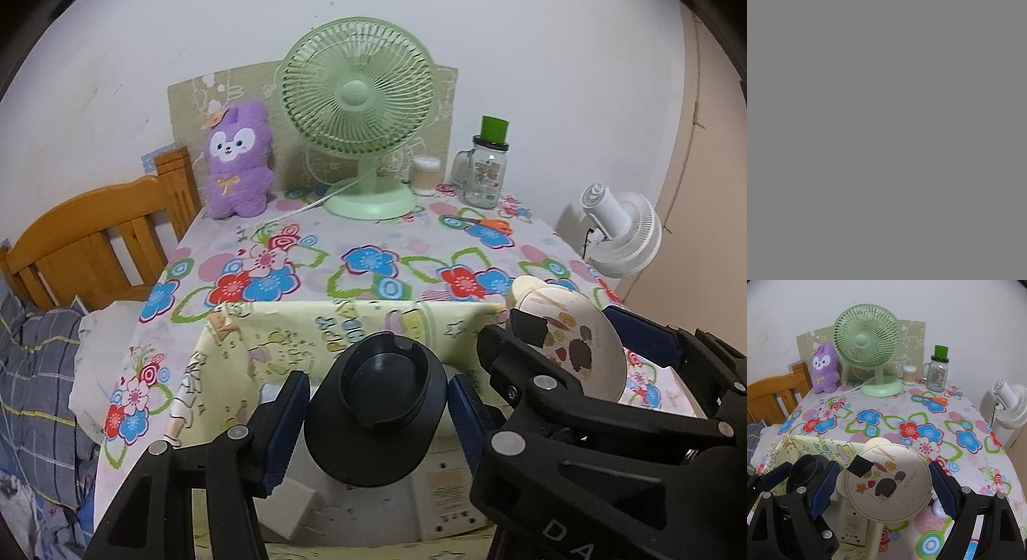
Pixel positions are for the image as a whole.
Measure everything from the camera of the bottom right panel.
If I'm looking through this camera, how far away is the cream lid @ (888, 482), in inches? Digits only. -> 3.9
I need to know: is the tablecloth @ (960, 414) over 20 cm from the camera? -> Yep.
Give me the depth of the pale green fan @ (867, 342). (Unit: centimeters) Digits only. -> 31.9
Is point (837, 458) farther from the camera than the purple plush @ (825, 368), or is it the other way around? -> purple plush @ (825, 368)
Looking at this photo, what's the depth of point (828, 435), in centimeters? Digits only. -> 33.0
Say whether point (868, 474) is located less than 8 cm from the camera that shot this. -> Nope.
